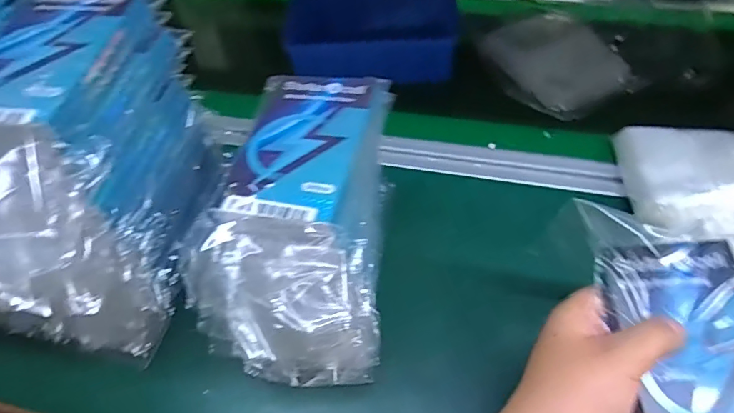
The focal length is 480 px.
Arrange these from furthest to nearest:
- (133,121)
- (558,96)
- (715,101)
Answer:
(715,101)
(558,96)
(133,121)

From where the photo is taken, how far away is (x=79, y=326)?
0.370 m

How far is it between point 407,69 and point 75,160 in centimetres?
37.9

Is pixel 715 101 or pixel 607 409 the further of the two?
pixel 715 101

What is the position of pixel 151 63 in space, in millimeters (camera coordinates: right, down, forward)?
(-155, -103, 343)

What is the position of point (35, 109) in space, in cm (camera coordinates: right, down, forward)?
(-18.3, -5.3, 26.3)

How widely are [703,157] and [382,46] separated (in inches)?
13.75

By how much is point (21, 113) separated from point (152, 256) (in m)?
0.142

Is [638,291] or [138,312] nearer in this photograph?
[638,291]

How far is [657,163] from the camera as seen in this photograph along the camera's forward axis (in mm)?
431

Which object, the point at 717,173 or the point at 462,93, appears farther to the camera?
the point at 462,93

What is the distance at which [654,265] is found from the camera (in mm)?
290

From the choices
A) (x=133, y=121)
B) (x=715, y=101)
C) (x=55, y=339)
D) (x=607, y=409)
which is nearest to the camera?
(x=607, y=409)

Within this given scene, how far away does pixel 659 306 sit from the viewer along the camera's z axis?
0.278 metres

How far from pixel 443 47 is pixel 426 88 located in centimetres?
5.3

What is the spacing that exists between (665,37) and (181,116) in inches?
21.17

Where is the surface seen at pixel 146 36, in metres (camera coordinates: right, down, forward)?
(-0.156, -0.120, 0.336)

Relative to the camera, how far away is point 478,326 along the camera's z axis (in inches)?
15.31

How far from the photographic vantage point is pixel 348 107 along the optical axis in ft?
1.096

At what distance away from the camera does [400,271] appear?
0.410 m

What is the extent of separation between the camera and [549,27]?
0.565 m

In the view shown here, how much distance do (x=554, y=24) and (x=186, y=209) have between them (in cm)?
46.2

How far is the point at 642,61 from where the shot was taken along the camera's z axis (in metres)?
0.593
